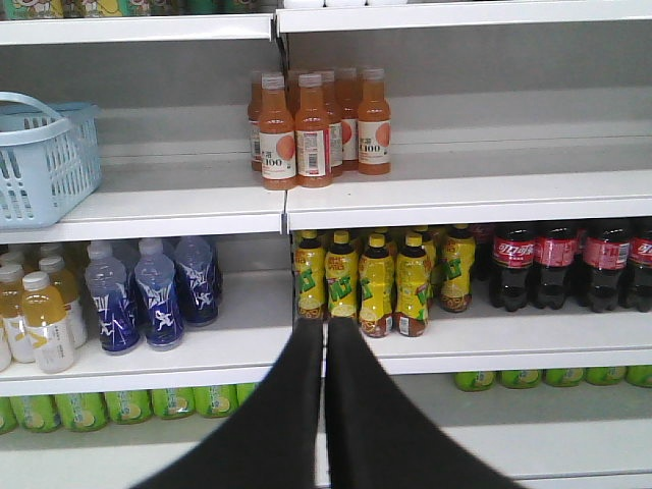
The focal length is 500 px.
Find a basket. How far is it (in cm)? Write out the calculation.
Pixel: (51, 172)
Edges: (50, 107), (50, 224)
Apparent size = 224 - 107 = 117 px
Real size ~ 17.8 cm
Distance from the camera = focal length * real size / apparent size = 500 * 17.8 / 117 = 76.1 cm
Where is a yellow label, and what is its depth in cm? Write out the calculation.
Pixel: (340, 265)
Edges: (328, 284), (356, 284)
Apparent size = 356 - 328 = 28 px
Real size ~ 5.4 cm
Distance from the camera = focal length * real size / apparent size = 500 * 5.4 / 28 = 96.4 cm
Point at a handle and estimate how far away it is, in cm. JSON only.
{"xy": [33, 101], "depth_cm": 72.9}
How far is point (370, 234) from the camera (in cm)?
94.8
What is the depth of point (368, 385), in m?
0.086
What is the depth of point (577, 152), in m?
1.083
